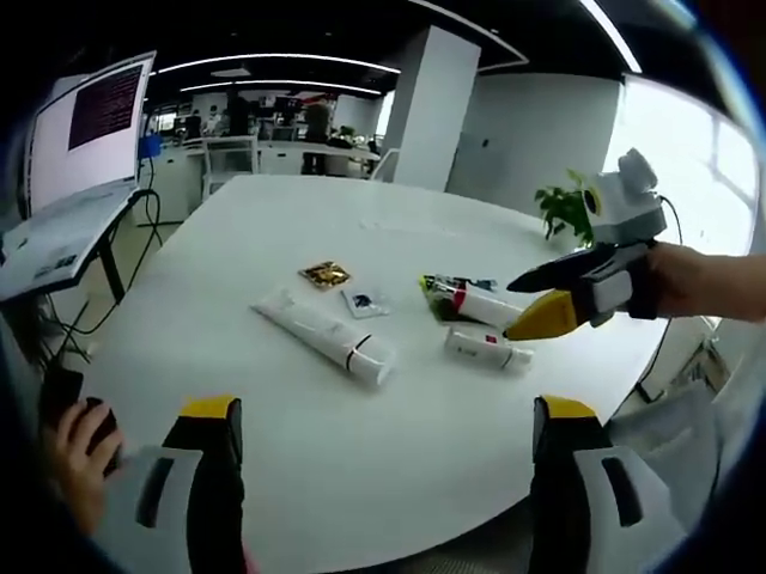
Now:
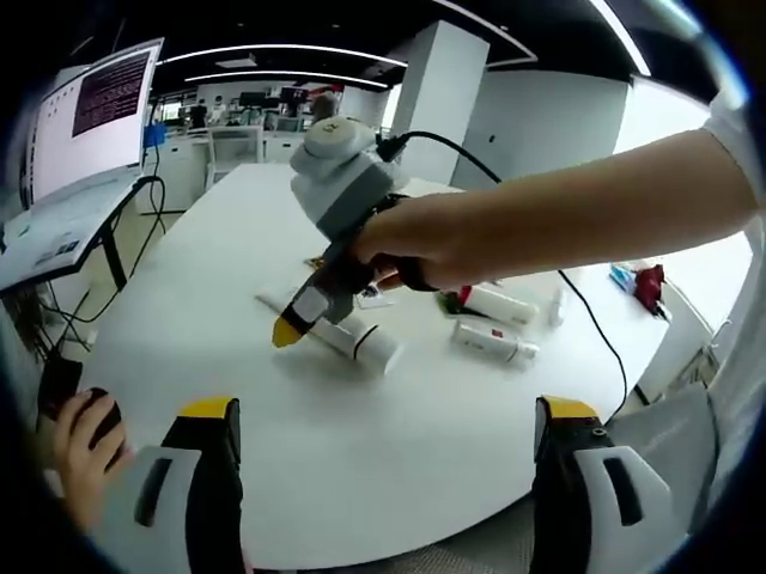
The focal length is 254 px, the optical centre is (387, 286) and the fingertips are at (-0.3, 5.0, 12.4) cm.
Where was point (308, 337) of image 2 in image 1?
[303, 348]
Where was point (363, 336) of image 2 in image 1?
[356, 346]
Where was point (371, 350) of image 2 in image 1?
[364, 360]
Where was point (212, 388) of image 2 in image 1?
[212, 395]
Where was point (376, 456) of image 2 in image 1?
[373, 462]
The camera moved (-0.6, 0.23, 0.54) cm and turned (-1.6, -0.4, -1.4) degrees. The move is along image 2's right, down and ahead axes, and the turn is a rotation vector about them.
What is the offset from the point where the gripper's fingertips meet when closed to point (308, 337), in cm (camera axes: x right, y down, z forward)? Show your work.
Same point in image 1: (303, 348)
Lens distortion: small
Corrected for the turn = (303, 348) rotated by (1.6, 0.4, 1.4) degrees = (304, 338)
Shift in x = 304 - 308 = -4 px, too small to triangulate
Depth ~ 26.2 cm
Right of the camera ~ -8.6 cm
Down from the camera ~ 5.6 cm
From the fingertips = (right, down, depth) - fingertips = (-8.6, 5.6, 26.2) - (-0.3, 5.0, 12.4) = (-8.3, 0.6, 13.8) cm
Would closing now pinch that exact spot? no
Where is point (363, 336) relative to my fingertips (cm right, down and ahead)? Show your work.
Same point in image 1: (356, 346)
Lens distortion: small
Corrected for the turn = (356, 346) rotated by (1.6, 0.4, 1.4) degrees = (357, 338)
Shift in x = 357 - 363 = -6 px, too small to triangulate
Depth ~ 24.1 cm
Right of the camera = (x - centre x) * depth / focal length = (363 - 387) * 24.1 / 254 = -2.3 cm
Down from the camera = (y - centre y) * depth / focal length = (336 - 286) * 24.1 / 254 = 4.7 cm
From the fingertips = (right, down, depth) - fingertips = (-2.3, 4.7, 24.1) - (-0.3, 5.0, 12.4) = (-2.0, -0.3, 11.7) cm
Would closing now pinch that exact spot? no
